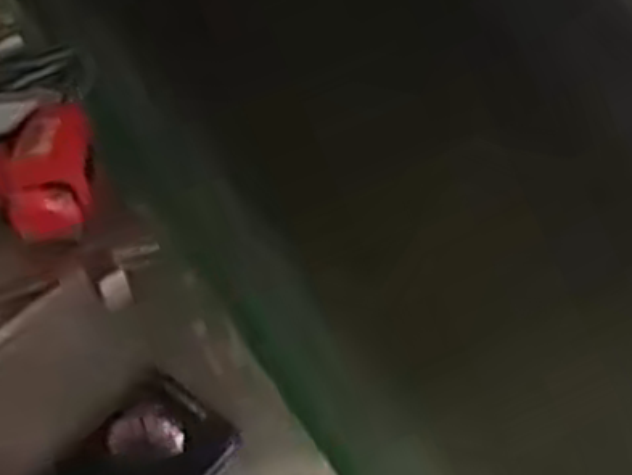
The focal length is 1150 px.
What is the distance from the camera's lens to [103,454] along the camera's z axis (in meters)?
0.669

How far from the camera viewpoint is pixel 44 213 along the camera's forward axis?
31.71 inches

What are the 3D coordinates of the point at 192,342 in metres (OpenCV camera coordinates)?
(-0.080, 0.068, 0.769)

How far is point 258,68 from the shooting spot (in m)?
1.687

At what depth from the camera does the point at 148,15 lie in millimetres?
1513

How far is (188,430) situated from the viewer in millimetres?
668

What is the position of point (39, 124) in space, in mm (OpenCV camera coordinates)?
(-202, -83, 869)

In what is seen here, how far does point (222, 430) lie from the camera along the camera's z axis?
26.28 inches

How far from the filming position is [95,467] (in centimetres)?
66.5

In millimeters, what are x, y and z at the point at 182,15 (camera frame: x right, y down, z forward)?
(-174, -293, 1532)

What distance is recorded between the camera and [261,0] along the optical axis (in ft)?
5.089

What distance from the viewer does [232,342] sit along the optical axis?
0.769 m
